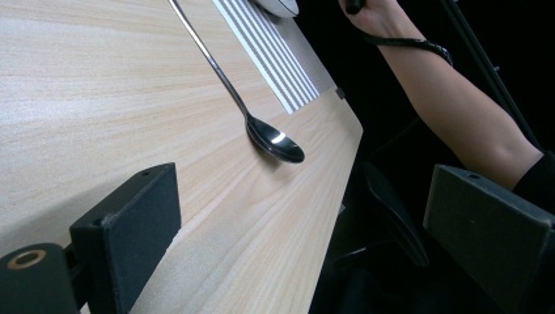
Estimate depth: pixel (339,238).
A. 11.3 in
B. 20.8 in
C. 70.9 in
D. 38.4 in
B.
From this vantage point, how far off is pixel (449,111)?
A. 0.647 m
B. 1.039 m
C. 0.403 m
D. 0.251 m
C.
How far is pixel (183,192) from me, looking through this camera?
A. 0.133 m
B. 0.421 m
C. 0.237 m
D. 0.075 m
A.
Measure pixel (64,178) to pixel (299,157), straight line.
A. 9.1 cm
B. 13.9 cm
B.
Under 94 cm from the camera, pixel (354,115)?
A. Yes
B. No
A.
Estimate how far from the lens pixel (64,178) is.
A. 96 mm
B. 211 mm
A.
